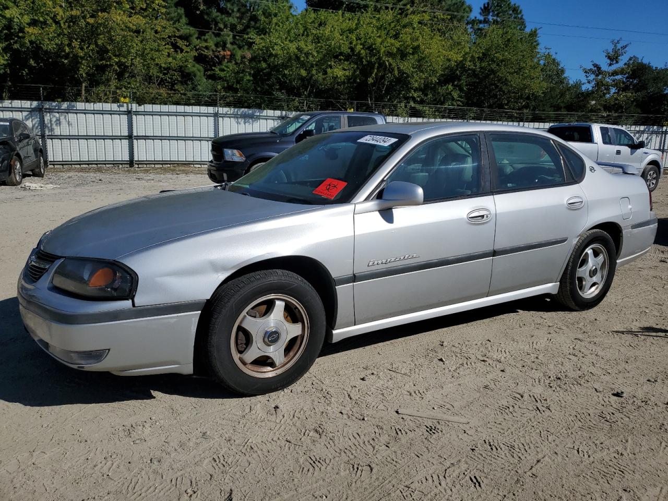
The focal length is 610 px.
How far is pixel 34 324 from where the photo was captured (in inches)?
131

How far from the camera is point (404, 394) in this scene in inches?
142

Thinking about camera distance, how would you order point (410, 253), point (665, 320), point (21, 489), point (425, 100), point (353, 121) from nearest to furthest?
1. point (21, 489)
2. point (410, 253)
3. point (665, 320)
4. point (353, 121)
5. point (425, 100)

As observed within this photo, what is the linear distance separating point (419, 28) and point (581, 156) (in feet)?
97.2

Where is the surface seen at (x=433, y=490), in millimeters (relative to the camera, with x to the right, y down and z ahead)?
(438, 1054, 2680)

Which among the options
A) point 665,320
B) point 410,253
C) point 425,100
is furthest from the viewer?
point 425,100

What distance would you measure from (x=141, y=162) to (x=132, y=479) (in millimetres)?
19357

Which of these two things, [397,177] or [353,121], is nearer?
[397,177]

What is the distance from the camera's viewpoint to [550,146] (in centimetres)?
497

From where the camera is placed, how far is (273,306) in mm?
3475

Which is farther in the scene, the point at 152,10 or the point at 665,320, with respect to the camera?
the point at 152,10

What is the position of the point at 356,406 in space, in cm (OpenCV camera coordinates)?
(13, 88, 344)

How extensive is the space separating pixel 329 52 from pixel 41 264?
27.7 metres

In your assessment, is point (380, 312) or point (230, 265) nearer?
point (230, 265)

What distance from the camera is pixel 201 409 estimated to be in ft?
11.1

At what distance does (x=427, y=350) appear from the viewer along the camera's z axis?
169 inches

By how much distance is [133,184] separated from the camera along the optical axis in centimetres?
1511

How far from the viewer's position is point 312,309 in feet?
11.7

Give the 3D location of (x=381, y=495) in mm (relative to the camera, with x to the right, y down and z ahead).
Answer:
(204, 1059, 2641)

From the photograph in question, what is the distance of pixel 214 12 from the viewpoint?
3591 cm

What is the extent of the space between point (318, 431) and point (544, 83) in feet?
133

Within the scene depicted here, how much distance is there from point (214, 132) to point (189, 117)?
3.29 ft

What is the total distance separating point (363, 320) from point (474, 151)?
155 cm
